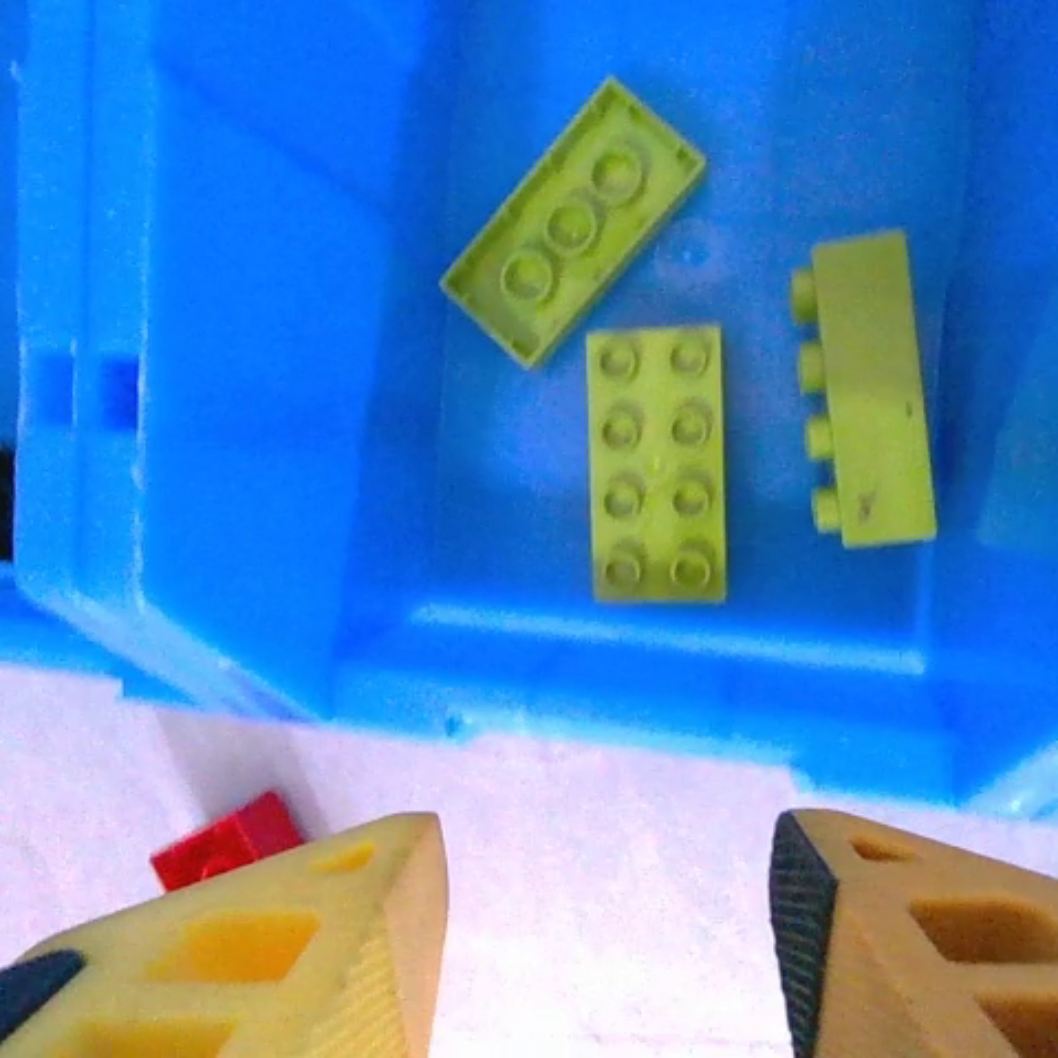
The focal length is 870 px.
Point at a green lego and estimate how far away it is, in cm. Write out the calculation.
Location: (618, 170)
Edge pixels: (483, 326), (660, 121)
Size in the image = sqrt((660 - 483)**2 + (326 - 121)**2) = 271 px
True size ~ 6.5 cm
Depth = focal length * true size / size in the image = 870 * 6.5 / 271 = 20.9 cm
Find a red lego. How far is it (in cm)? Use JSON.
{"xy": [256, 832], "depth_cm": 23.4}
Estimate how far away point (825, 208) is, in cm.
20.7
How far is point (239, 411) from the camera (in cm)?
14.8
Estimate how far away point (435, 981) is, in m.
0.089
